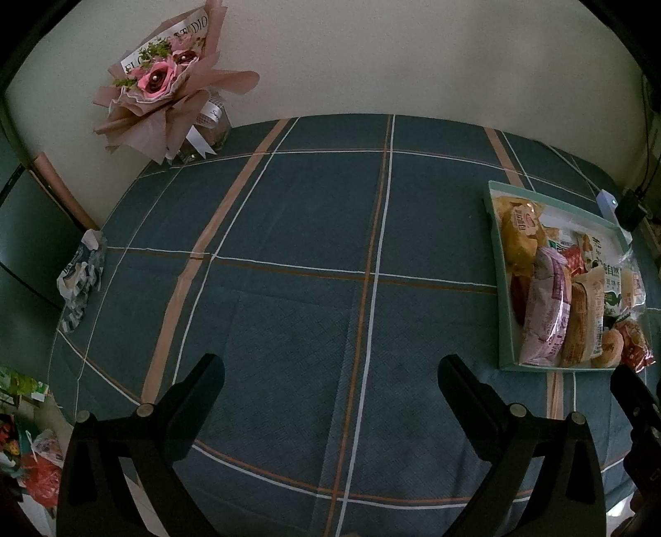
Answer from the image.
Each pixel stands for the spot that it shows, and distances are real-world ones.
measured distance point (488, 101) to point (181, 253): 0.610m
point (330, 86) camera distance: 0.393m
camera-to-point (272, 83) distance: 0.397m
